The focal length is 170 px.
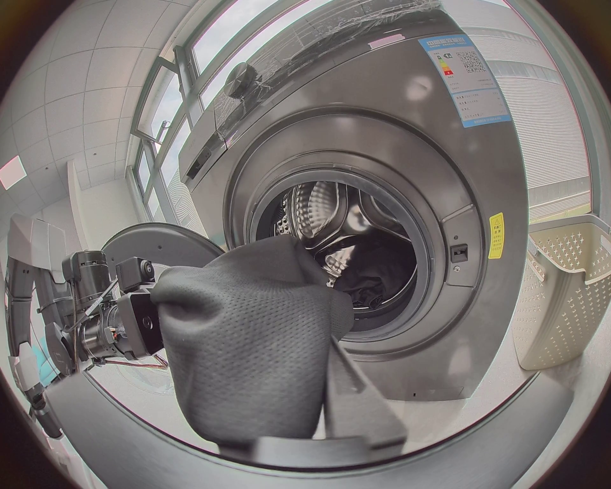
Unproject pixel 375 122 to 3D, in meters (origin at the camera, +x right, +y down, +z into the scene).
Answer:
(0.074, -0.132, 0.145)

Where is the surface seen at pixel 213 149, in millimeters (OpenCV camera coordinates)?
(-176, -178, 260)

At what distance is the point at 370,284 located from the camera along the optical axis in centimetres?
34.8

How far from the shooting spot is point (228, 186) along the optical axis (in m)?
0.287

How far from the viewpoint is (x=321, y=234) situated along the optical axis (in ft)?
1.846

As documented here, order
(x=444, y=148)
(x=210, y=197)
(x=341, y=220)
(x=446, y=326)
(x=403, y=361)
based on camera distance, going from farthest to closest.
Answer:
(x=341, y=220)
(x=210, y=197)
(x=403, y=361)
(x=446, y=326)
(x=444, y=148)

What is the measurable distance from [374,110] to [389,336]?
0.336 metres

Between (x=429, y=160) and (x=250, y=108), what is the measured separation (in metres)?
0.243

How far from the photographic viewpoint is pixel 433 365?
22.0cm

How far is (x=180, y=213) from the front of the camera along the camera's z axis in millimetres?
1834

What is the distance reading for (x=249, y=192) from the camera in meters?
0.273

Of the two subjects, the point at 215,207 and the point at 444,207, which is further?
the point at 215,207

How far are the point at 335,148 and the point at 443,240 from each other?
170 mm

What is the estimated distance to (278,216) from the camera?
0.321m

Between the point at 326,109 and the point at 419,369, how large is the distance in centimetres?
46.5

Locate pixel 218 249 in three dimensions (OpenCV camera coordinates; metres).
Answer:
(-0.191, 0.011, 0.333)

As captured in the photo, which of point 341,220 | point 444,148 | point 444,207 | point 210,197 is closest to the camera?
point 444,148

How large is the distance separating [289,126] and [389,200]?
0.519 ft

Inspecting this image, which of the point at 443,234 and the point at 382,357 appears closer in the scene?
the point at 443,234

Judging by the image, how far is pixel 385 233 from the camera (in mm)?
449

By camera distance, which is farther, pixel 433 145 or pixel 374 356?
pixel 374 356

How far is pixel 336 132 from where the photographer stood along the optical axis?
17.0 cm

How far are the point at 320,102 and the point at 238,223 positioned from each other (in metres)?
0.257
